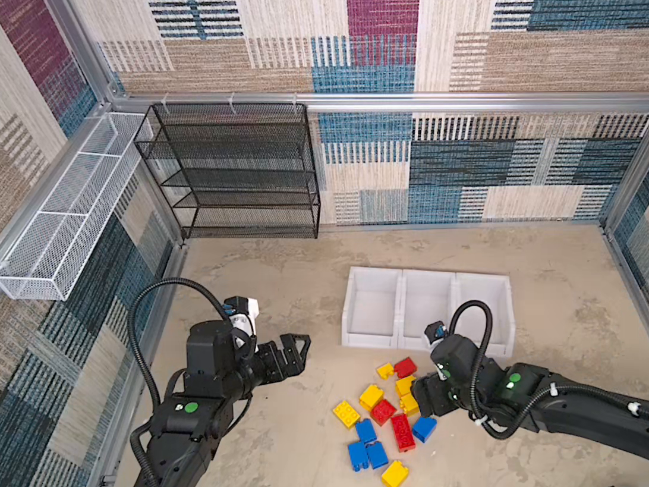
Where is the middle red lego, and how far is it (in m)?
(381, 412), 0.891 m
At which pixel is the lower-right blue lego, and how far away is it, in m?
(375, 452), 0.850 m
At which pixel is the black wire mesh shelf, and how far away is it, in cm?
(220, 170), 111.3 cm
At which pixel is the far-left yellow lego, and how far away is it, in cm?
(346, 414), 88.7 cm
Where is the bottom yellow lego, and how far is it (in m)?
(396, 474), 0.810 m
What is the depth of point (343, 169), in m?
1.126
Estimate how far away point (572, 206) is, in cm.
123.5
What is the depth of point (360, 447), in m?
0.840
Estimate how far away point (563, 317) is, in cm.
107.1
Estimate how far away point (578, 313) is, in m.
1.052
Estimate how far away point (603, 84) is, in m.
0.960
